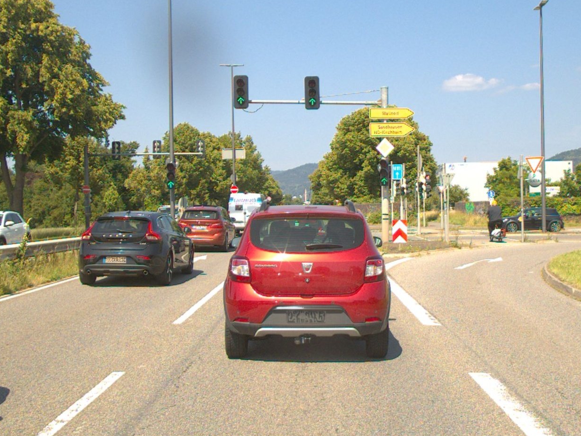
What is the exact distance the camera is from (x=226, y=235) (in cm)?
2700

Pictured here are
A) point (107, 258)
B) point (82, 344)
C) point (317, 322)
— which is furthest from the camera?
point (107, 258)

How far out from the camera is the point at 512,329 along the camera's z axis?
31.8 feet

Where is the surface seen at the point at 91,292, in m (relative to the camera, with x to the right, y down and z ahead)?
(-3.63, 1.28, 14.07)

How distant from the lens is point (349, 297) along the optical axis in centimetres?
722

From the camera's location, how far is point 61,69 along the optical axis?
51.4 metres

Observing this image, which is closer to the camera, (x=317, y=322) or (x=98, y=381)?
(x=98, y=381)

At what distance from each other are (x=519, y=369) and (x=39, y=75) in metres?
49.0

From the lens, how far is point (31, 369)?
24.4ft

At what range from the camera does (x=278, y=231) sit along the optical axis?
758 centimetres

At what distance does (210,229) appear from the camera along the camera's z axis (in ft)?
86.0

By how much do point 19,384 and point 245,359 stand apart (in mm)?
2084

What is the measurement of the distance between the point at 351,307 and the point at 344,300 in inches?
3.8

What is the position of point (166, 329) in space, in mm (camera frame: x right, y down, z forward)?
(-1569, 1355, 9772)

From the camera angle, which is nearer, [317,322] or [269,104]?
[317,322]

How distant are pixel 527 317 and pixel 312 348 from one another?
4220 mm

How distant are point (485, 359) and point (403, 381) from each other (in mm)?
1373

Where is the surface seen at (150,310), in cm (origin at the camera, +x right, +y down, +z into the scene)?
(-211, 133, 1159)

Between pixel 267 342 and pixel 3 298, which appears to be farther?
pixel 3 298

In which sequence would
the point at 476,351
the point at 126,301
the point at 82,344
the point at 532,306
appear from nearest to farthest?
the point at 476,351, the point at 82,344, the point at 532,306, the point at 126,301

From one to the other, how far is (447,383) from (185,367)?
2532mm

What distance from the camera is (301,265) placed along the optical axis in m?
7.32

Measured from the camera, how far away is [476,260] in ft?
74.9
